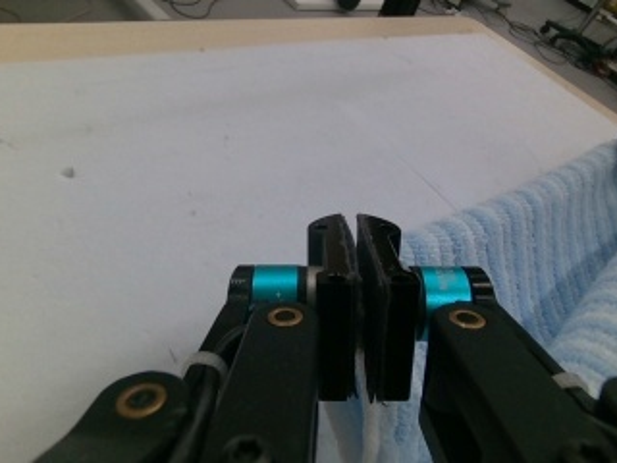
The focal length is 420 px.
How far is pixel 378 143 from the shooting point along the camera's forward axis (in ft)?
0.935

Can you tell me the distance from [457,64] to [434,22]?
4.82 inches

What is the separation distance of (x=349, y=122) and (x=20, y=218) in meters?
0.204

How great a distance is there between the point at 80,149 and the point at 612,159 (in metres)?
0.292

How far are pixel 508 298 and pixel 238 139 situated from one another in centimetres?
16.7

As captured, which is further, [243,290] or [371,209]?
[371,209]

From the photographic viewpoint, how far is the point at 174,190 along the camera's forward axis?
20.5 cm

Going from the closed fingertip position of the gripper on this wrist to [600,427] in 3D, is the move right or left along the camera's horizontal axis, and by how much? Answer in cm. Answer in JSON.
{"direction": "right", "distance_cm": 2.8}

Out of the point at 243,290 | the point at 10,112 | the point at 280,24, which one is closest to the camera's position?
the point at 243,290

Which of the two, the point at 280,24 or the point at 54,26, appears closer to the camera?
the point at 54,26

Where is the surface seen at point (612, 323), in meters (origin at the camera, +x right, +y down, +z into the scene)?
(0.112, 0.034, 0.153)

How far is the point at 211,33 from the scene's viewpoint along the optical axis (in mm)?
331

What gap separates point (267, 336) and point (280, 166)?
0.598ft

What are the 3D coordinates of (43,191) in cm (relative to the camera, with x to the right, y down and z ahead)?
(-11.6, -1.7, 18.2)

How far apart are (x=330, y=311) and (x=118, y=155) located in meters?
0.172

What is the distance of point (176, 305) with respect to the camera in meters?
0.166

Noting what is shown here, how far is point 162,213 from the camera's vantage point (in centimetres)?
19.4

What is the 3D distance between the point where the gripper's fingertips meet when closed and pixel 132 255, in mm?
103

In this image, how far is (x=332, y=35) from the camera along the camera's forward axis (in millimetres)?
386

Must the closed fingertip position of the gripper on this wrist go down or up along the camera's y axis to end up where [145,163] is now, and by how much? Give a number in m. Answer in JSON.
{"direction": "up", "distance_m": 0.042}

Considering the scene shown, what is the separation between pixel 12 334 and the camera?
142mm

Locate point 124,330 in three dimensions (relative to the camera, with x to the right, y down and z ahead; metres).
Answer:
(-0.068, 0.037, 0.154)

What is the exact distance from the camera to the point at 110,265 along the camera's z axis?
0.553ft

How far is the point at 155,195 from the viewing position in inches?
7.83

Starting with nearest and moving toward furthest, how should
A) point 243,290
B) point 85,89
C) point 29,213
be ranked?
point 243,290
point 29,213
point 85,89

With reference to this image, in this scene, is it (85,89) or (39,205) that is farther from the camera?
(85,89)

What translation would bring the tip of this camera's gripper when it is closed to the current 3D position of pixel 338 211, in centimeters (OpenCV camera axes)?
(0.7, -1.9, 11.6)
